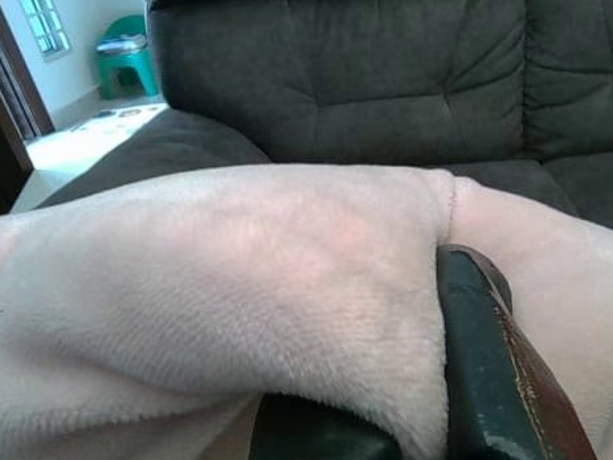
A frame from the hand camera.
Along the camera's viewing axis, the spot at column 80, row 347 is 7.2 cm out.
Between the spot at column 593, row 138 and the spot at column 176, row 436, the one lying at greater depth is the spot at column 593, row 138.
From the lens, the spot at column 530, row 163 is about 90.0 cm away.
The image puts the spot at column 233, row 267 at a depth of 6.3 cm.
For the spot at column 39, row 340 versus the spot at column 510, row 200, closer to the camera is the spot at column 39, row 340.
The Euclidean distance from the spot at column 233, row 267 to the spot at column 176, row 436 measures 3.0 cm.
